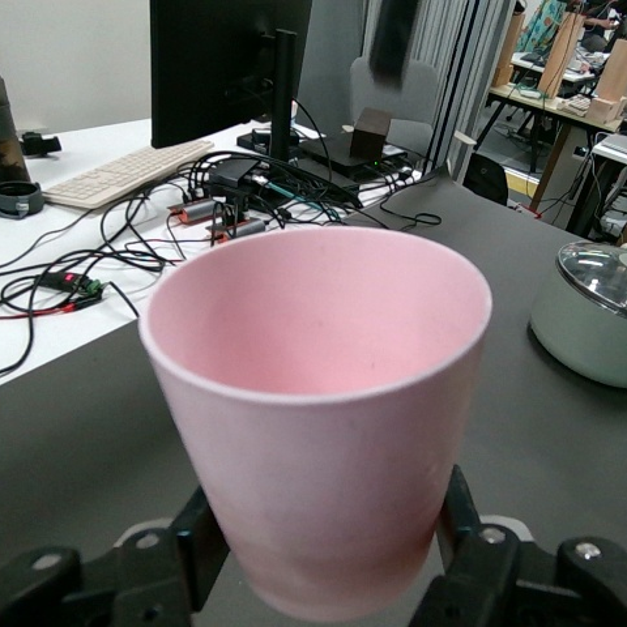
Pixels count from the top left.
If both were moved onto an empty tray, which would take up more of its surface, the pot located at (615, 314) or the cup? The pot.
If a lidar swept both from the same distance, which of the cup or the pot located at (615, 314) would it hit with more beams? The pot.
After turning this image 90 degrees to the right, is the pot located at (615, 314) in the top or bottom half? Bottom.
